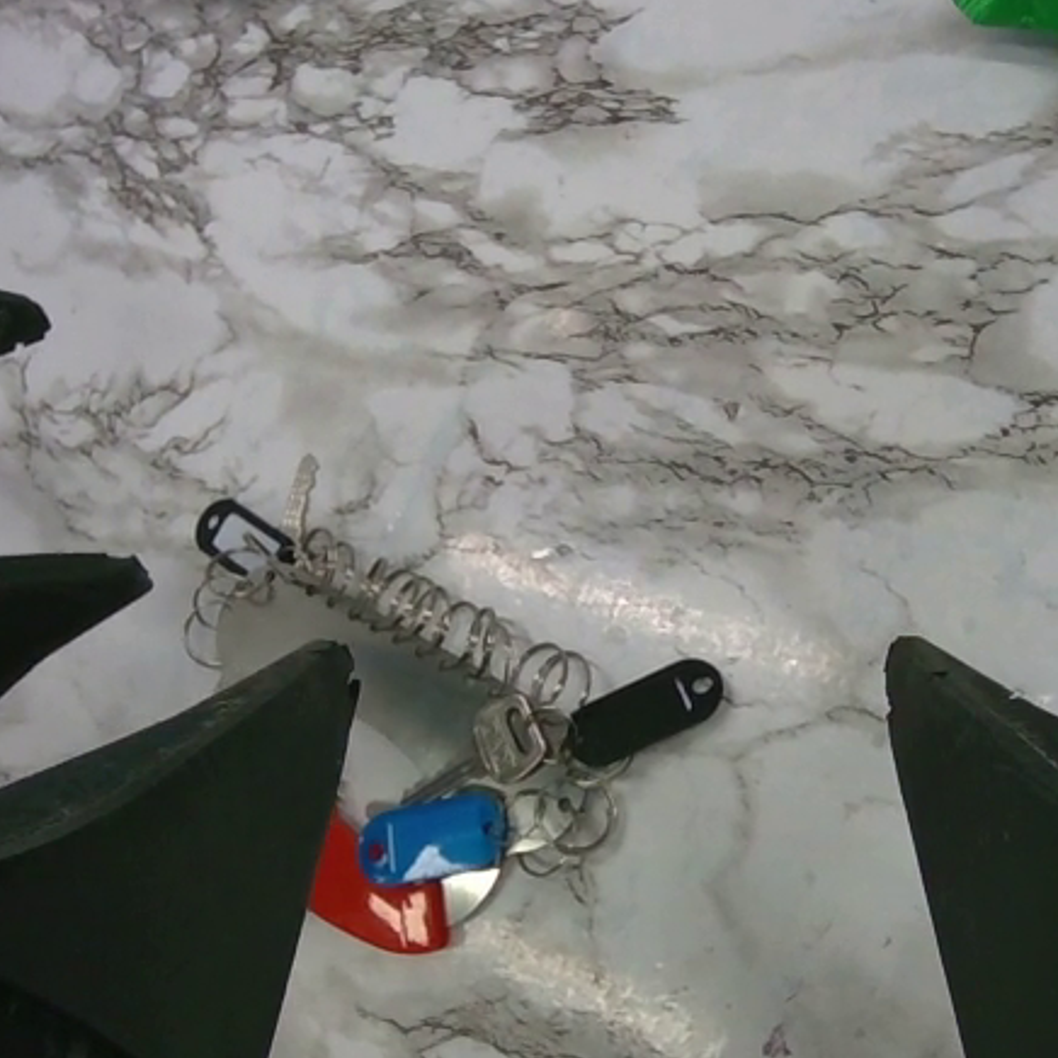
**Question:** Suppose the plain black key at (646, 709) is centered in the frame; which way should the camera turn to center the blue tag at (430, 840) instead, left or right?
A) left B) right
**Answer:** A)

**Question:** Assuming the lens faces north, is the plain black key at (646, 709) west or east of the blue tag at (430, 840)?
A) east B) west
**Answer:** A)

